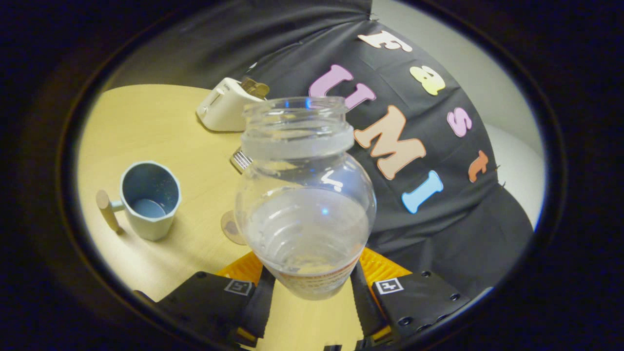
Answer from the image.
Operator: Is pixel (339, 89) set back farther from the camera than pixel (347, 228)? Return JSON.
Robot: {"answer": true}
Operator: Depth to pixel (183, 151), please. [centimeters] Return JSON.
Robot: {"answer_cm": 26.4}
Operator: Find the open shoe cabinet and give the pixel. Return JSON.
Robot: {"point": null}
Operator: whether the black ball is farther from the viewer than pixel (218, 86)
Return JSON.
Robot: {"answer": null}
